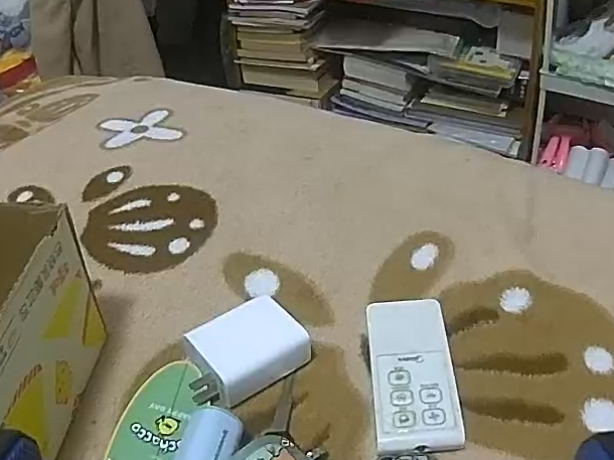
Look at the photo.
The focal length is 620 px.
### If the image is split into two equal columns numbered 0 and 1 from the right, which holds the white remote control, column 0 or column 1?
Column 0

### Turning the camera which way, left or right, would succeed in moving the white remote control toward the centre of the frame?
Right

